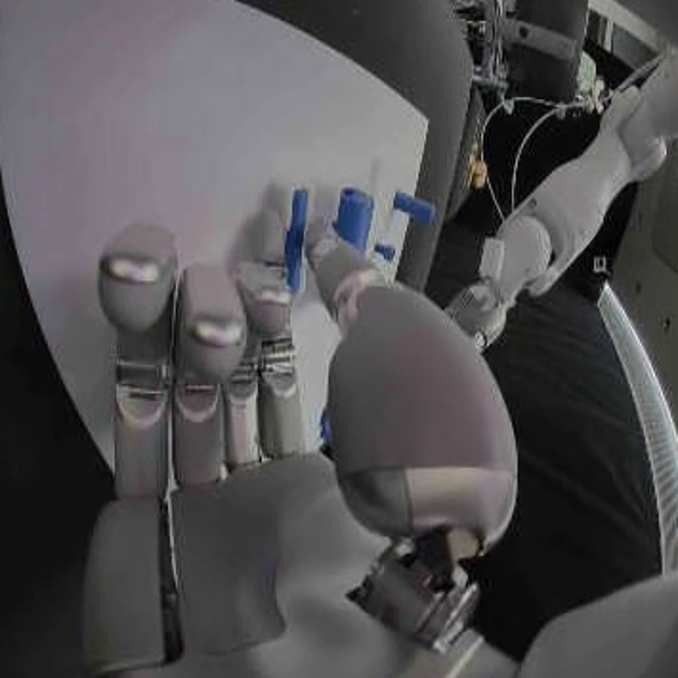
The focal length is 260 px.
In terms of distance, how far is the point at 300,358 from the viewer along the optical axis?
23.2cm

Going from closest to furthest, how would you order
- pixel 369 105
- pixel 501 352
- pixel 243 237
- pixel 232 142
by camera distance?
pixel 232 142
pixel 243 237
pixel 369 105
pixel 501 352

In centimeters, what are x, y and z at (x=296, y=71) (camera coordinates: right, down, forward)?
(-1.8, -11.1, 10.3)

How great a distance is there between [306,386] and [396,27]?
0.976ft

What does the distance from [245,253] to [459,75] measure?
0.525 metres

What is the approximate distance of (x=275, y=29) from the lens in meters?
0.082

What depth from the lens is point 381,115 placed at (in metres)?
0.186

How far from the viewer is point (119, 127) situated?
0.171 ft

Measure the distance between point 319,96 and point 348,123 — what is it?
0.037 meters

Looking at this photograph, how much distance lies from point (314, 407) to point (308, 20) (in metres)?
0.305

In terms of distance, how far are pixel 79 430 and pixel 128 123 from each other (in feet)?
0.371

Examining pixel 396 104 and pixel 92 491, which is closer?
pixel 92 491

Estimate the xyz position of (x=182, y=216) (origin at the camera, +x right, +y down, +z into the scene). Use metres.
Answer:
(-0.065, -0.040, 0.089)

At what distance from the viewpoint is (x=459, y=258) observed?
6.825 feet

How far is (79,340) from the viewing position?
6.7cm

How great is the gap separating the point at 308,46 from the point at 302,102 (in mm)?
26

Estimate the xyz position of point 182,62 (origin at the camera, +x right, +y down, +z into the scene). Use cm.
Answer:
(-5.4, -8.1, 5.9)

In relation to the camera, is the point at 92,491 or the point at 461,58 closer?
the point at 92,491

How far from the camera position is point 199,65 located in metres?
0.065

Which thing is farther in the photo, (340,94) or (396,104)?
(396,104)

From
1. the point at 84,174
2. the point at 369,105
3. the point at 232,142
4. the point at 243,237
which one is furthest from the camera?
the point at 369,105

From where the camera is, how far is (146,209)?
0.074 m

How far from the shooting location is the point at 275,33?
8.3 cm
